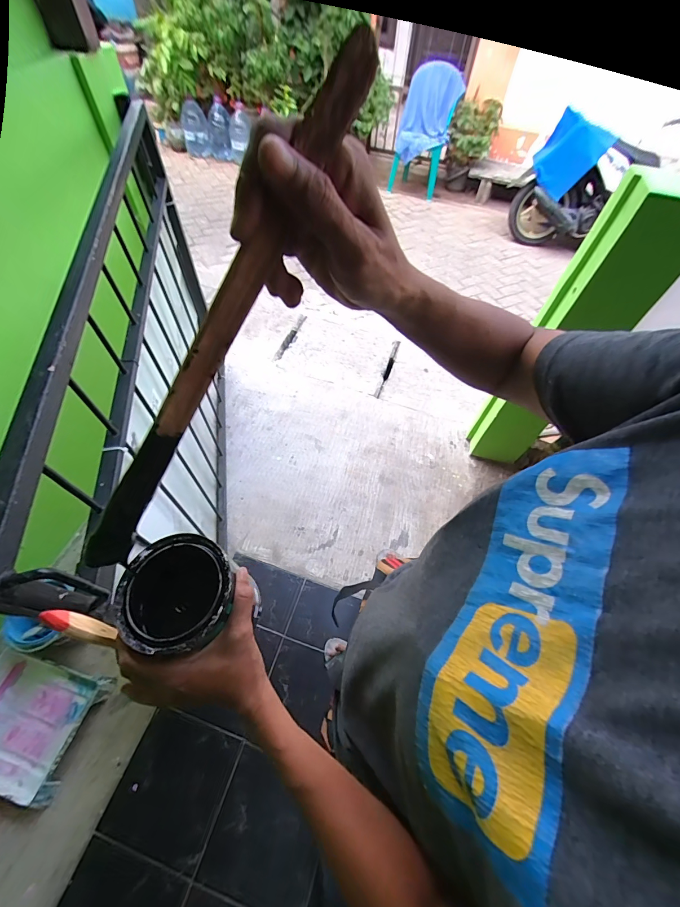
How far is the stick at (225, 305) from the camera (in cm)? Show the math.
Edges: (371, 34), (97, 569)
True size ≈ 32.7 cm
Apparent size = √((371 − 97)² + (569 − 34)²) = 601 px
Focal length ≈ 350 px
Distance from the camera = focal length × true size / apparent size = 350 × 32.7 / 601 = 19.0 cm
